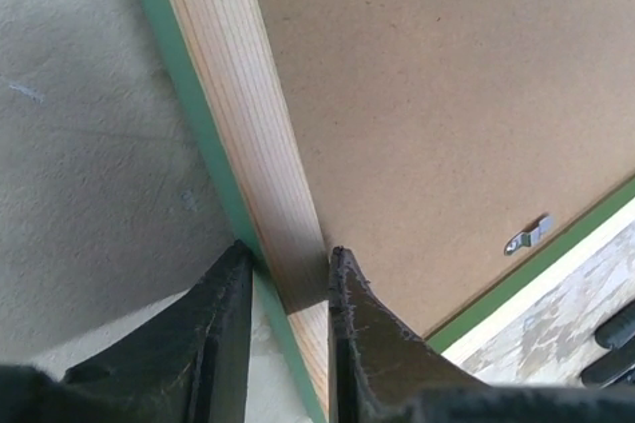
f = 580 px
1. Could you tell me how far to the left or right the brown board at [511, 30] is from the fingers?
[A] left 6.3 cm
[B] right 6.3 cm
B
2. what's the side-to-side gap from the fingers to the metal clip at [527, 239]
[A] right 9.2 cm
[B] left 9.2 cm
A
